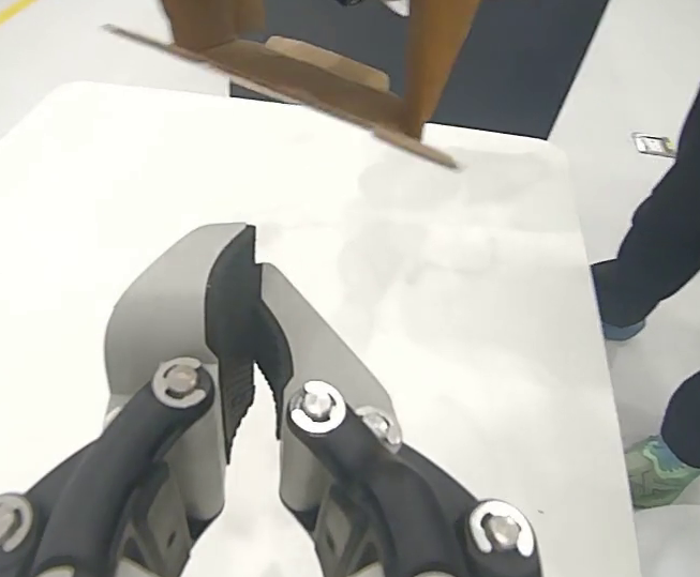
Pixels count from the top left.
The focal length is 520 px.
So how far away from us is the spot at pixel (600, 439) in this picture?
36.2 centimeters
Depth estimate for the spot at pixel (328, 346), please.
10.4 centimeters
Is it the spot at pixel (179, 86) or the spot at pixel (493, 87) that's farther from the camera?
The spot at pixel (179, 86)
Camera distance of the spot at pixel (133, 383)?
9.3 centimeters
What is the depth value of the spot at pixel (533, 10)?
98.0 centimeters
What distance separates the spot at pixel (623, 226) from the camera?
159.3 centimeters
